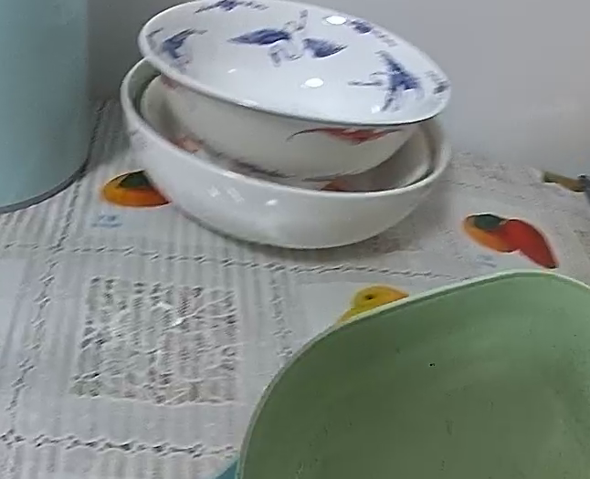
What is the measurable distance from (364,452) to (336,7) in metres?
0.361

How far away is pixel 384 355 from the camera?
15.3 cm

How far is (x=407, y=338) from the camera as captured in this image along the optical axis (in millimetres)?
157

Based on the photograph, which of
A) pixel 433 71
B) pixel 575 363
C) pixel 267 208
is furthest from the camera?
pixel 433 71

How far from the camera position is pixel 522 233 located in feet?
1.370

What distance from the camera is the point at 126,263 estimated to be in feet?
0.980

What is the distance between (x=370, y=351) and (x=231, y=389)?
0.120 m

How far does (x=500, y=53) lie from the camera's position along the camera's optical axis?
45.2 cm

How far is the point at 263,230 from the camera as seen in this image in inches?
11.37

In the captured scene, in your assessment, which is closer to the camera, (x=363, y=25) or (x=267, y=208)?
(x=267, y=208)

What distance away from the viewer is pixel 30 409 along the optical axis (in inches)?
8.69

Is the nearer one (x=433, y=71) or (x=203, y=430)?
(x=203, y=430)

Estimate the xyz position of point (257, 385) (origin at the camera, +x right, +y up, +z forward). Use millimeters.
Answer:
(-18, -68, 257)

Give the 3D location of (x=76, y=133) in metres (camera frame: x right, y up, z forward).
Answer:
(-0.136, 0.073, 0.336)

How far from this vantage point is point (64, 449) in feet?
0.693

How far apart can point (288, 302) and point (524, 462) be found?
0.170m

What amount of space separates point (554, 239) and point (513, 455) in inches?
12.46

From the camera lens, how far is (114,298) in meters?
0.277

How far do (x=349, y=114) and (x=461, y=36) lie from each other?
5.52 inches

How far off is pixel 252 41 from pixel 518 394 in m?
0.309

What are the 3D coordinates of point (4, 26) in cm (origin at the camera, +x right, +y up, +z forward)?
(-14.3, 11.9, 24.9)

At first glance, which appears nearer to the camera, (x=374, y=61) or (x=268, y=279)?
(x=268, y=279)

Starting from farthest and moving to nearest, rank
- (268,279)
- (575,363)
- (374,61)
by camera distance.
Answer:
(374,61)
(268,279)
(575,363)
